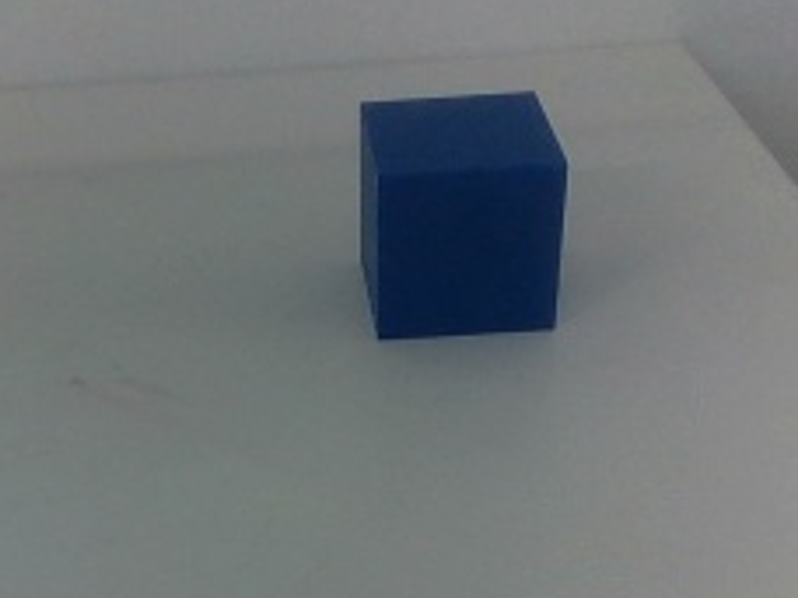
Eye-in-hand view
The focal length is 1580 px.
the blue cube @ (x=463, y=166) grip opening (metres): 0.054
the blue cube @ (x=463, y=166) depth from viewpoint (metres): 0.422
